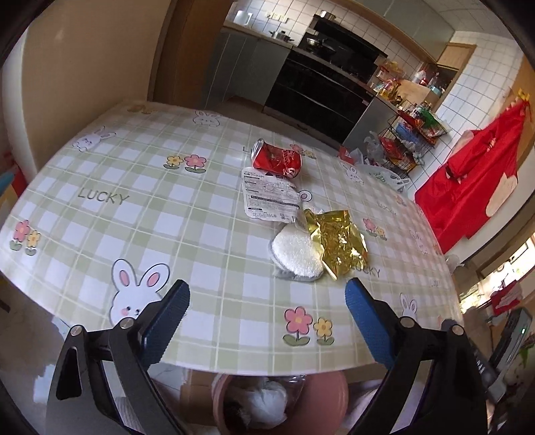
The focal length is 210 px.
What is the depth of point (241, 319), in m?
0.222
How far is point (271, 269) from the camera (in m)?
0.280
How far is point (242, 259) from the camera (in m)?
0.273
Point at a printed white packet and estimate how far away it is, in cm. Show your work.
Position in the image: (269, 197)
Edges: (242, 190), (301, 202)
Size in pixels = sqrt((301 - 242)^2 + (202 - 190)^2) = 60 px
True size ≈ 10.4 cm
Distance from the camera = focal length * true size / size in pixels = 210 * 10.4 / 60 = 36.4 cm
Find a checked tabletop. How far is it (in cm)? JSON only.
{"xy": [100, 234], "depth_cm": 20.6}
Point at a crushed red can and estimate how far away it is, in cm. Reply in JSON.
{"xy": [277, 160], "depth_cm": 38.6}
